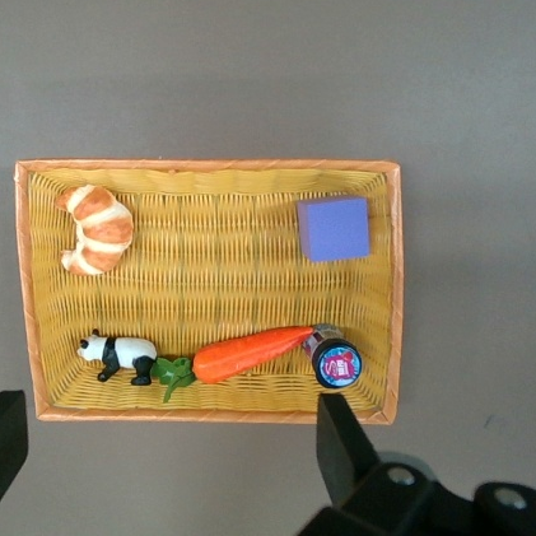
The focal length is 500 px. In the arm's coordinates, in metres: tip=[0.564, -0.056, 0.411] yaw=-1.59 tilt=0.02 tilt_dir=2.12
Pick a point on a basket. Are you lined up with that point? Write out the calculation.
Basket: pixel (214, 268)
Spot straight below the gripper: (200, 254)
Gap right in the image: about 0.015 m
Gap up in the image: about -0.017 m
Image right, in the arm's axes = (cos(yaw), sin(yaw)) = (cos(-1.59), sin(-1.59)) = (-0.019, -1.000)
Image up, in the arm's axes = (-sin(yaw), cos(yaw)) = (1.000, -0.019)
Move = gap right * image right + gap up * image up = 0.015 * (-0.019, -1.000) + (-0.017) * (1.000, -0.019) = (-0.017, -0.015) m
Goal = tip + move = (0.564, -0.056) + (-0.017, -0.015) = (0.547, -0.071) m
Distance to move = sqrt((-0.017)^2 + (-0.015)^2) = 0.023 m
Lined up (within 0.02 m)? 0.023 >= 0.02, so no
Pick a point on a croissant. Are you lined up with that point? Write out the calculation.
Croissant: pixel (103, 220)
Spot straight below the gripper: (200, 254)
Gap right in the image: about -0.101 m
Gap up in the image: about 0.044 m
Image right, in the arm's axes = (cos(yaw), sin(yaw)) = (cos(-1.59), sin(-1.59)) = (-0.019, -1.000)
Image up, in the arm's axes = (-sin(yaw), cos(yaw)) = (1.000, -0.019)
Move = gap right * image right + gap up * image up = -0.101 * (-0.019, -1.000) + 0.044 * (1.000, -0.019) = (0.046, 0.100) m
Goal = tip + move = (0.564, -0.056) + (0.046, 0.100) = (0.610, 0.044) m
Distance to move = sqrt(0.046^2 + 0.100^2) = 0.110 m
Lined up (within 0.02 m)? 0.110 >= 0.02, so no
